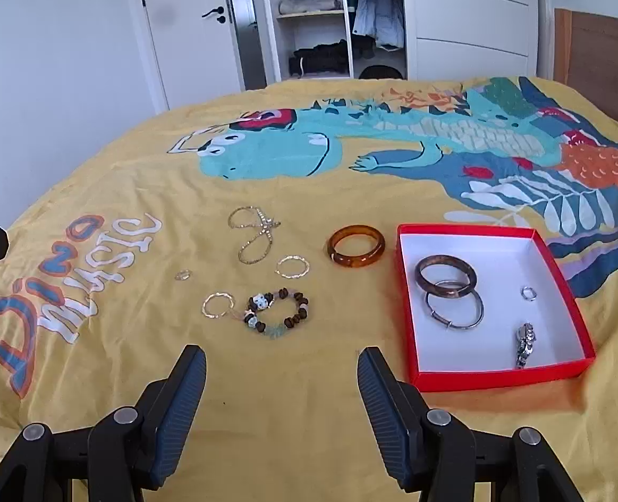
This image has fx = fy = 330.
**Question:** Find the distance between the bed at (274, 438) and the camera. Roughly is fine.
**Answer:** 24 centimeters.

**Question:** depth from camera for the surface at (146, 457)
Roughly is fine.
**Answer:** It's roughly 6 centimeters from the lens.

**Question:** please estimate depth for the surface at (295, 40)
Roughly is fine.
**Answer:** The depth is 173 centimeters.

**Question:** Is the surface at (118, 71) nearer to the camera than the surface at (17, 376), or the other way round?
**Answer:** Pretty sure it's the surface at (17, 376).

**Question:** Which lies at a shorter distance from the camera: the surface at (325, 53) or the surface at (479, 258)?
**Answer:** The surface at (479, 258).

